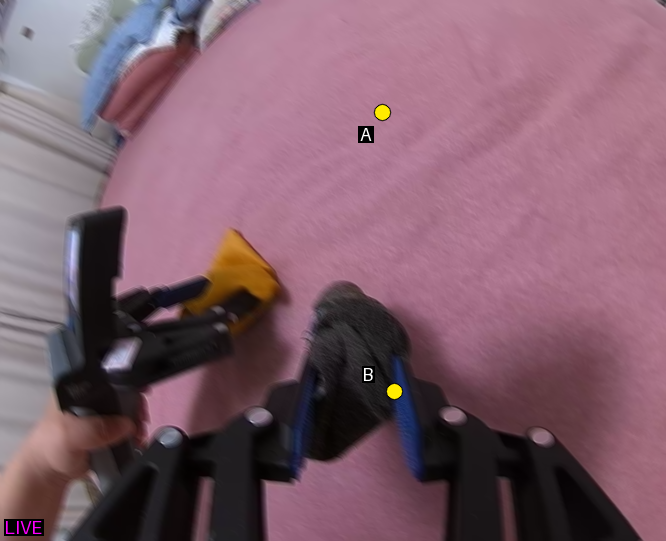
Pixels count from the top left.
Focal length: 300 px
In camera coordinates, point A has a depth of 22.9 centimeters.
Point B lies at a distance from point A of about 22.2 centimeters.
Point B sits 10.4 centimeters from the camera.
